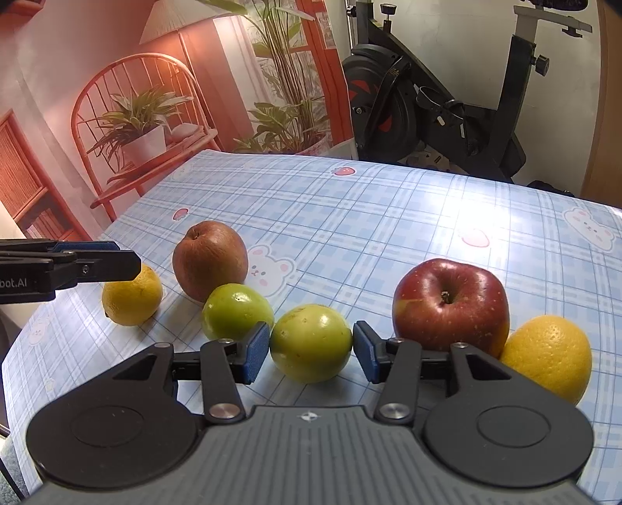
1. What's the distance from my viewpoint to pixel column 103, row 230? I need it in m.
It's about 0.802 metres away.
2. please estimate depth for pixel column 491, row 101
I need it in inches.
35.5 inches from the camera.
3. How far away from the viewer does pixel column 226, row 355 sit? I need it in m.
Maybe 0.085 metres.
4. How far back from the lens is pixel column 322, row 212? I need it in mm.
Roughly 303 millimetres.
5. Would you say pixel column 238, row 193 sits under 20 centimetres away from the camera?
no
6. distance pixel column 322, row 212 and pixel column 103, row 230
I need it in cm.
It comes to 87.0 centimetres.
